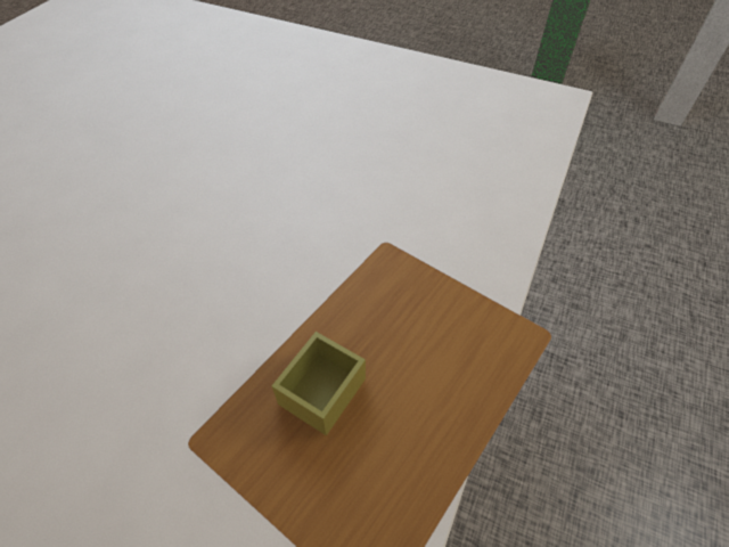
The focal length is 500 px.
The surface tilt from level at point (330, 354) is 89°.
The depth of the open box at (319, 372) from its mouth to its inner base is 1.6 in.
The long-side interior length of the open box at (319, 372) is 2.5 in.
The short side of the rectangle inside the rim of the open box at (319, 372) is 2.1 in.
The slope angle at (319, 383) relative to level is 0°.
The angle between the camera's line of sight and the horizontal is 52°.
